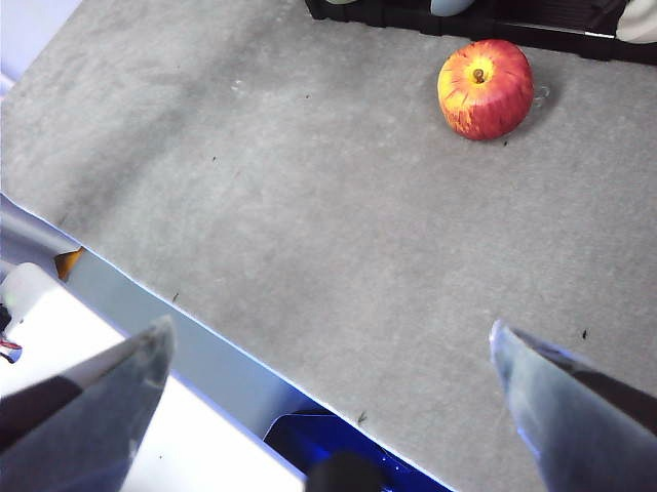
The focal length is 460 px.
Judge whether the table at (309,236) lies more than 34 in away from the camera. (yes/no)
no
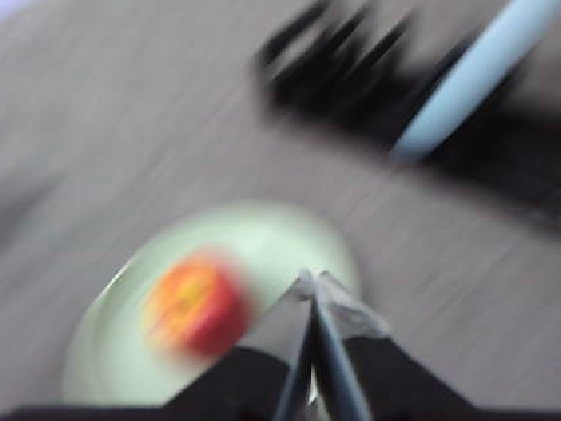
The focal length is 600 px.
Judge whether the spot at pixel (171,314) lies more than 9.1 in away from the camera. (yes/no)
yes
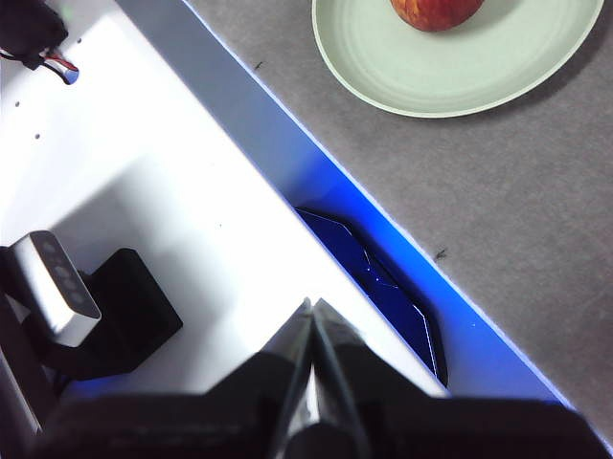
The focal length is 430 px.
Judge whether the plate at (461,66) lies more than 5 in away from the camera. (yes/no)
yes
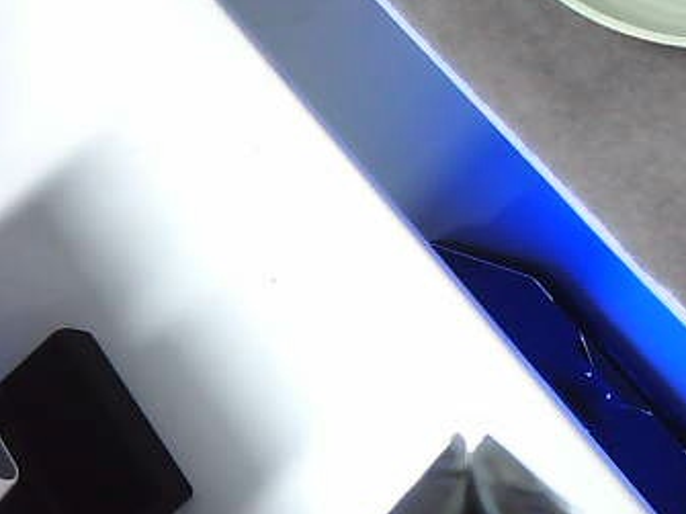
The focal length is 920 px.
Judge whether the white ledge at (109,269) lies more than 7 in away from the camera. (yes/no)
yes
